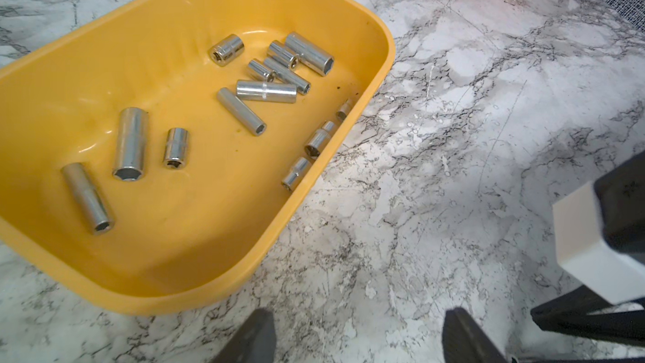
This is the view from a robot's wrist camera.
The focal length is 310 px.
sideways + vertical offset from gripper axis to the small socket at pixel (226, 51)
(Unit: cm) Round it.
Left: 11 centimetres, then up: 4 centimetres
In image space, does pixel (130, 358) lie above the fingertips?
No
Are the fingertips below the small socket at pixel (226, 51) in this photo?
Yes
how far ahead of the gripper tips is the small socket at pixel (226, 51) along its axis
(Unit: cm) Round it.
Approximately 20 centimetres
